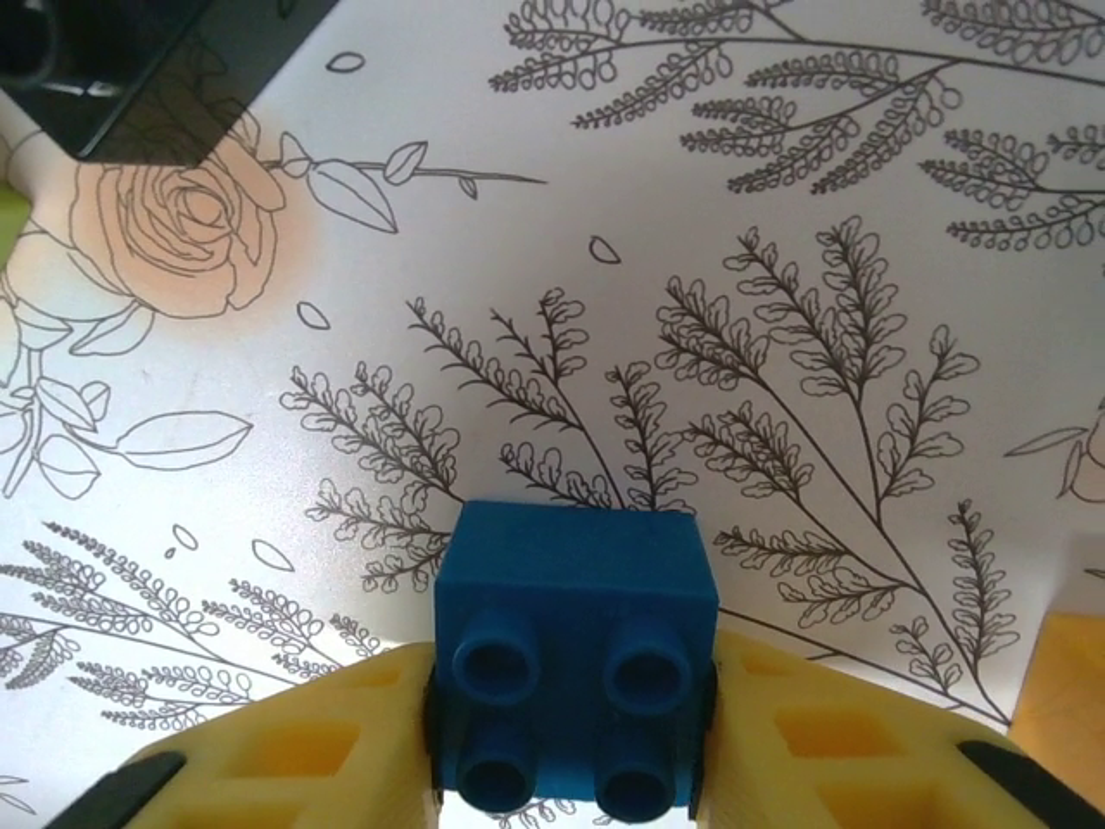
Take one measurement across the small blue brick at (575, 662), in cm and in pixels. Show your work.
Physical size ~ 3.2 cm
Edges: (436, 655), (713, 670)
Size in pixels = sqrt((713 - 436)**2 + (670 - 655)**2) = 277 px
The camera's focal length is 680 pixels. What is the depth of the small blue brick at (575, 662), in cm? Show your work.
Depth = focal length * physical size / size in pixels = 680 * 3.2 / 277 = 7.9 cm
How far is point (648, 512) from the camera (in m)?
0.09
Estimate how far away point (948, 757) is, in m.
0.06
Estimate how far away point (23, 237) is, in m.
0.09
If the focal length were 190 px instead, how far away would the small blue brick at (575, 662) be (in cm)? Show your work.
Depth = focal length * physical size / size in pixels = 190 * 3.2 / 277 = 2.2 cm
